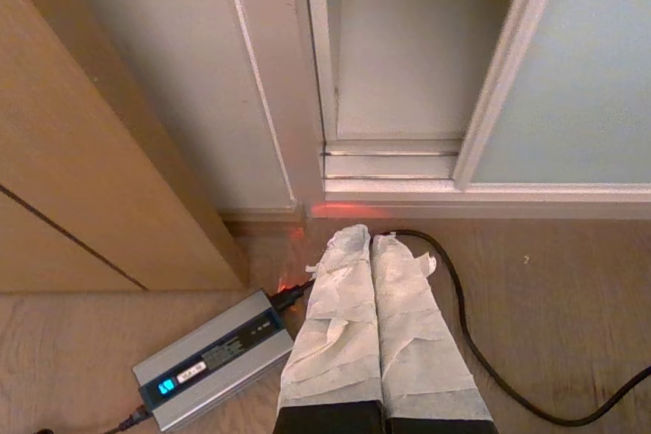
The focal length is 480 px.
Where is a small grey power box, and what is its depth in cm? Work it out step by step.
Location: (199, 370)
Edges: (145, 404), (281, 321)
Size in pixels = sqrt((281 - 145)^2 + (404 - 321)^2) = 159 px
Physical size: about 22.0 cm
Distance from the camera = focal length * physical size / size in pixels = 480 * 22.0 / 159 = 66.4 cm
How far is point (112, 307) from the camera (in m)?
0.771
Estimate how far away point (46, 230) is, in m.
0.541
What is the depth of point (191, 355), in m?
0.676
